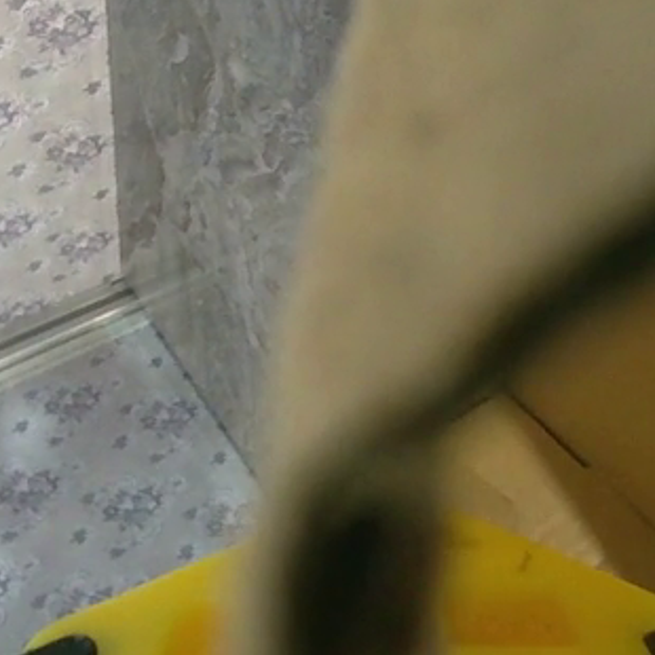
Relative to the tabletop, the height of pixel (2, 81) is 7.7 cm.
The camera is 21.1 cm above the tabletop.
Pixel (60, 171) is 4.5 cm above the tabletop.
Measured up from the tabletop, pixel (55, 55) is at 3.8 cm.
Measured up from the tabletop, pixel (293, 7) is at 0.0 cm.
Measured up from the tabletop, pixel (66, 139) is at 3.8 cm.
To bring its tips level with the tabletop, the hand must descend 17.5 cm.
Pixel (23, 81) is 6.3 cm above the tabletop.
